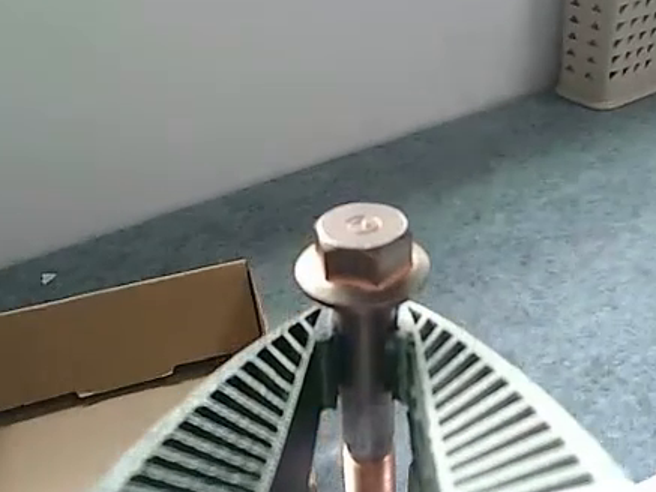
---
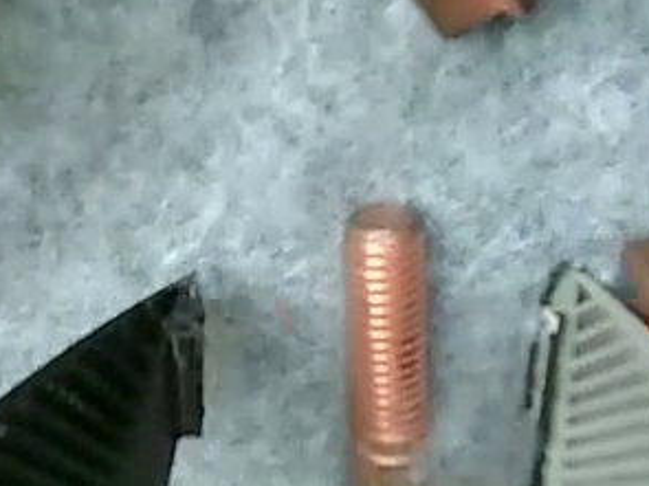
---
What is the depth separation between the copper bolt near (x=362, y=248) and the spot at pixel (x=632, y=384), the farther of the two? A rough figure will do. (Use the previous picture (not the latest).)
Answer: Around 25 cm, I think.
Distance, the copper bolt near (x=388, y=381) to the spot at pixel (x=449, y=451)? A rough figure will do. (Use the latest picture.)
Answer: approx 2 cm
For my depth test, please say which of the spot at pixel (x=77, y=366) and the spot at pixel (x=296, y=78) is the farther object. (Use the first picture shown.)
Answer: I think the spot at pixel (x=296, y=78).
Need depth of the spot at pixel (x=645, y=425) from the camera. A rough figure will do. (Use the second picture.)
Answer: It's roughly 10 cm from the lens.
